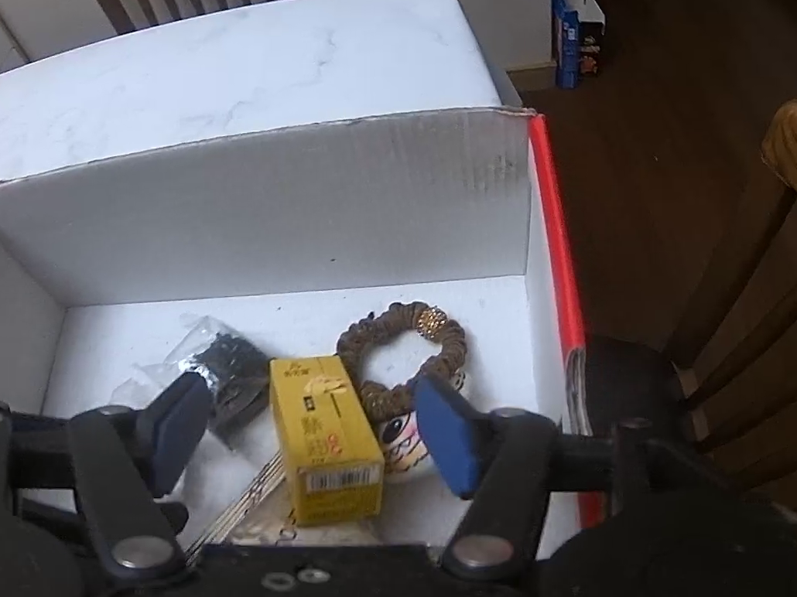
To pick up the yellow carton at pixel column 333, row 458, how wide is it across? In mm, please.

Maybe 32 mm.

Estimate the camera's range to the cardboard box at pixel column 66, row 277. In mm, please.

Maybe 288 mm.

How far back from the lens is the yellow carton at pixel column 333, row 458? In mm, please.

It's roughly 182 mm from the lens.

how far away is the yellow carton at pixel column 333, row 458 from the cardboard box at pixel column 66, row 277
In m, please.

I'd say 0.189 m.

